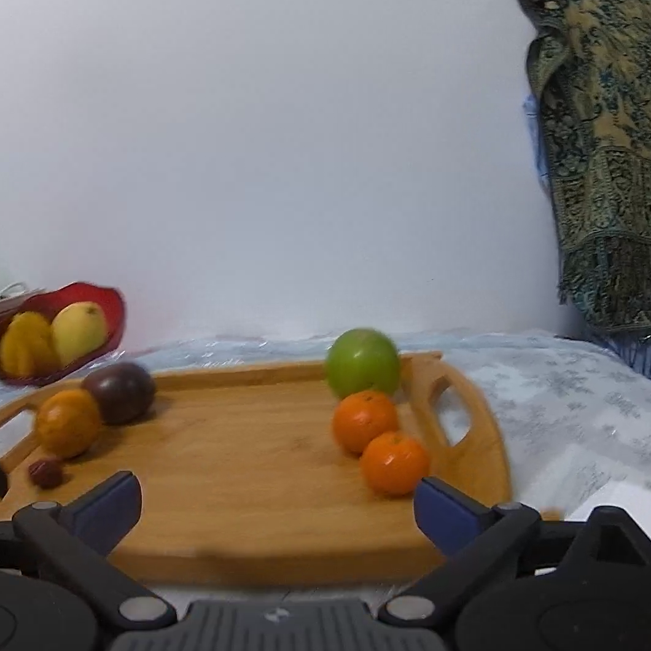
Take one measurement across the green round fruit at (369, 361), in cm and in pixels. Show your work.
Actual size ≈ 5.4 cm
Opposite edges: (325, 366), (398, 359)
Size in the image = √((398 − 325)² + (366 − 359)²) = 73 px
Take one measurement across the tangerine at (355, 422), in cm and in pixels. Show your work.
Actual size ≈ 4.1 cm
Opposite edges: (335, 437), (391, 399)
Size in the image = √((391 − 335)² + (437 − 399)²) = 68 px
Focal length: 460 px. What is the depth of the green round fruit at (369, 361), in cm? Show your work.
Distance = focal length × actual size / size in the image = 460 × 5.4 / 73 = 34.0 cm
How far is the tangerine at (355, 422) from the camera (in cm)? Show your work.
Distance = focal length × actual size / size in the image = 460 × 4.1 / 68 = 27.7 cm
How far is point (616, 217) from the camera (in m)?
0.495
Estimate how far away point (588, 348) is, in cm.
47.5
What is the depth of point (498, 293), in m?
0.705
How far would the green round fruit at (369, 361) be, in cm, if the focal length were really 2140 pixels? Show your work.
Distance = focal length × actual size / size in the image = 2140 × 5.4 / 73 = 158.3 cm
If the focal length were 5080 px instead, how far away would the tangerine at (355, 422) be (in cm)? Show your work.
Distance = focal length × actual size / size in the image = 5080 × 4.1 / 68 = 306.3 cm
